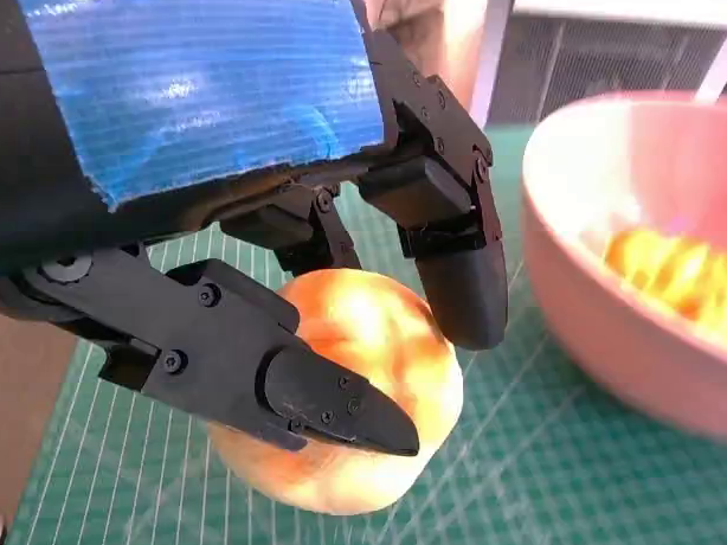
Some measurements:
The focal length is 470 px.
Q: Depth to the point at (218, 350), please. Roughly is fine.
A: Around 3 in.
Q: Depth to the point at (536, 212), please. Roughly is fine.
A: Around 7 in.
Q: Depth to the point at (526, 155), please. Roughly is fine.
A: Around 8 in.
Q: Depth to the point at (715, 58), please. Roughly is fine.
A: Around 38 in.
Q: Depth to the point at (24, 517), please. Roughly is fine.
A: Around 7 in.
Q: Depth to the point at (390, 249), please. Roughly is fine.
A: Around 12 in.
